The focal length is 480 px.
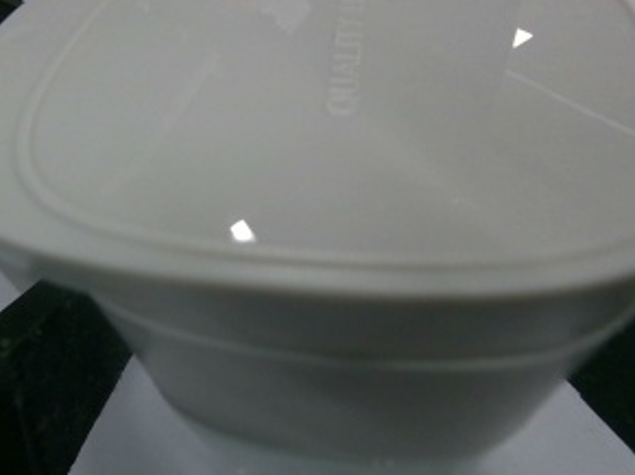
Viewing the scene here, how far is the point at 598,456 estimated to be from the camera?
13.3 centimetres

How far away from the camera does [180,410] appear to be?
0.463 ft

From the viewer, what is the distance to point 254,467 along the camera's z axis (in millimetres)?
127

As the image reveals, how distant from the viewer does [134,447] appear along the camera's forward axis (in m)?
0.139

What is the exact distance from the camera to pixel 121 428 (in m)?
0.142

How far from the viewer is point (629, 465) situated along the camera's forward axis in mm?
132

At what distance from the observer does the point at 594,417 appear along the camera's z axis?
0.140m

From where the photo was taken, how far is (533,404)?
0.137 m
